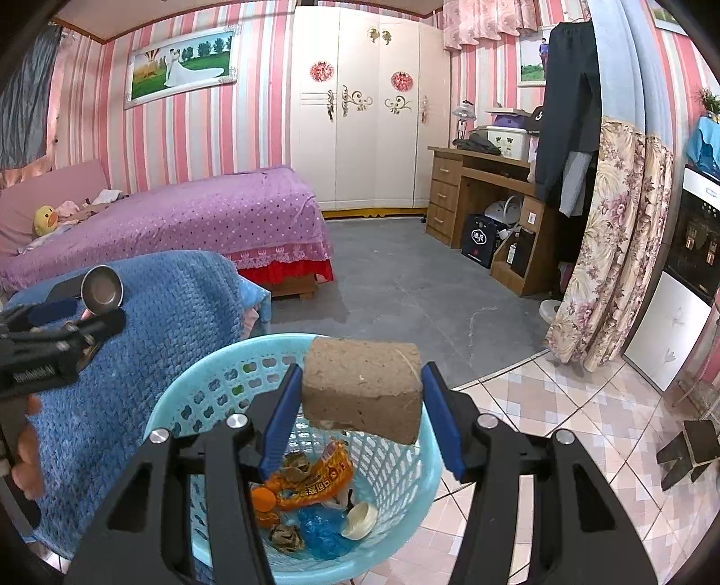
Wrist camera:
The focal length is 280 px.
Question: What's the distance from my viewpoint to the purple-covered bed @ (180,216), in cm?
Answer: around 91.7 cm

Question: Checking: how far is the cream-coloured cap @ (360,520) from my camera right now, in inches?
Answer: around 10.8 in

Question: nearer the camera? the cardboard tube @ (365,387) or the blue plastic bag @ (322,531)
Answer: the cardboard tube

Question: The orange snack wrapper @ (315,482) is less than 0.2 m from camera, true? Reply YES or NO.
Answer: NO

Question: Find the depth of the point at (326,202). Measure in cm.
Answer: around 241.0 cm

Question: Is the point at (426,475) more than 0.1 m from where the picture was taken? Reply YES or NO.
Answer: YES

